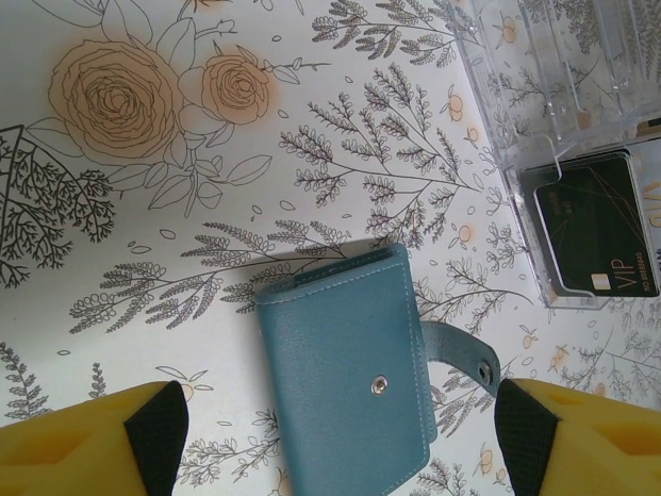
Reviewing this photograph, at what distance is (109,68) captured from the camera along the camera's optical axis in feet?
0.44

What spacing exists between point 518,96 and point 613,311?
0.619ft

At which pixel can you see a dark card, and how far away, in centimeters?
(595,231), 23.3 centimeters

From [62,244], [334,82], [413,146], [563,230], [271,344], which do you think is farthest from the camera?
[563,230]

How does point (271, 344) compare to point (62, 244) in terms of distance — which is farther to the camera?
point (271, 344)

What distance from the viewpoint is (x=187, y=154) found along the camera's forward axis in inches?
5.87

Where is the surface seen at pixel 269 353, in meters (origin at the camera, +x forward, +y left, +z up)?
(0.152, 0.022, -0.039)

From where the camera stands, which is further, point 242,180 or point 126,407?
point 242,180

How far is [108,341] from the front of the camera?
0.450ft

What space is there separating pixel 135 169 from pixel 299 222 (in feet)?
0.21

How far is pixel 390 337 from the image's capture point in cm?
18.2

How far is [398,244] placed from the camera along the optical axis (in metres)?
0.19

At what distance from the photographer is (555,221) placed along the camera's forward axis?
0.25 meters

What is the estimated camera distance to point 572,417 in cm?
6.9

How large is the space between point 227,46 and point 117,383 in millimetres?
127

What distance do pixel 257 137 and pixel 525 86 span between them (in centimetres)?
18.1

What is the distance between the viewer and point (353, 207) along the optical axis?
0.19 meters

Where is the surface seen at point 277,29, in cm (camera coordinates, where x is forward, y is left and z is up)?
(16.6, 2.1, 8.8)
